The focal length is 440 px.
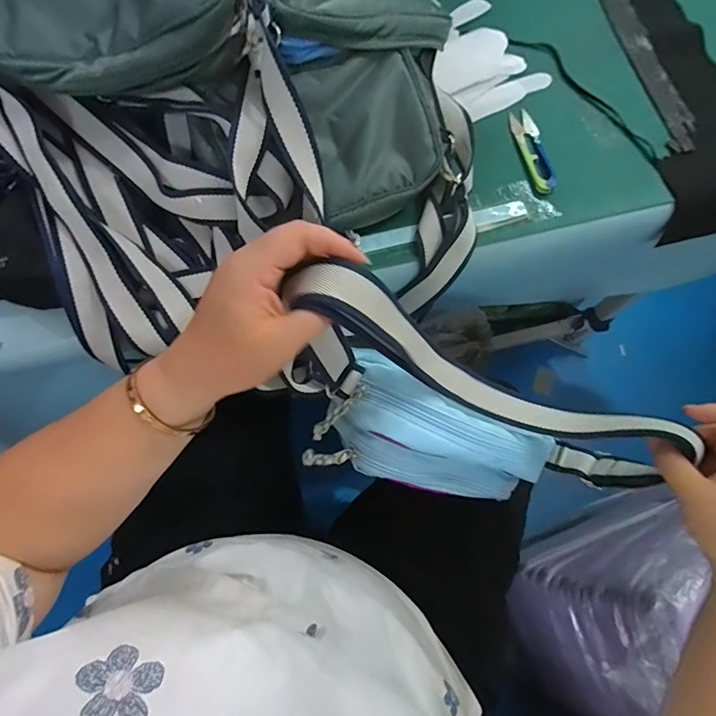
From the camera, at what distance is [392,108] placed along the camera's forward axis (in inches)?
16.50

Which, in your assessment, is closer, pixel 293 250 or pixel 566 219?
pixel 293 250

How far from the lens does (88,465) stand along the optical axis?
0.943 feet

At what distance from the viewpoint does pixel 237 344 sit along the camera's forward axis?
0.811 ft

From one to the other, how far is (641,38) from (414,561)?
72.1cm

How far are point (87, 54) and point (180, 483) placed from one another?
1.551ft

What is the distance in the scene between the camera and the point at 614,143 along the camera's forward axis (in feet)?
1.64

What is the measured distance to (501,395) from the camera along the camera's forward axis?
394 mm

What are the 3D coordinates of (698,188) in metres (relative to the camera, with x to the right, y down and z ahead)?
(0.406, -0.202, 0.523)

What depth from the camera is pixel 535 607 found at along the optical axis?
791 millimetres

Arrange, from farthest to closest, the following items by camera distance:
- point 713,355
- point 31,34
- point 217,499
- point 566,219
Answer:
point 713,355 → point 217,499 → point 566,219 → point 31,34

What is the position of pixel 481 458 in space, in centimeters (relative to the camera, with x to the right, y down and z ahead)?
(11.1, 9.0, 39.4)

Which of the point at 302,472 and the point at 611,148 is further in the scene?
the point at 302,472

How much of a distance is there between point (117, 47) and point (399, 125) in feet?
0.79

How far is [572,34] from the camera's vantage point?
551 millimetres

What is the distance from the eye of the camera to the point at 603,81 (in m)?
0.53

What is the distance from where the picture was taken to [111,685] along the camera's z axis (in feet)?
0.68

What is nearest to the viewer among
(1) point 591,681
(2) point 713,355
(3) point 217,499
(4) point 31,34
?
(4) point 31,34

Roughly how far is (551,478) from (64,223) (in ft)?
3.62

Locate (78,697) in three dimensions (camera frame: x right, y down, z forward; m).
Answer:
(-0.128, 0.156, 0.202)

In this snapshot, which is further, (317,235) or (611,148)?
(611,148)

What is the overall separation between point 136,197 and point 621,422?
473 mm

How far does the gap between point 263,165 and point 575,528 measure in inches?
36.89
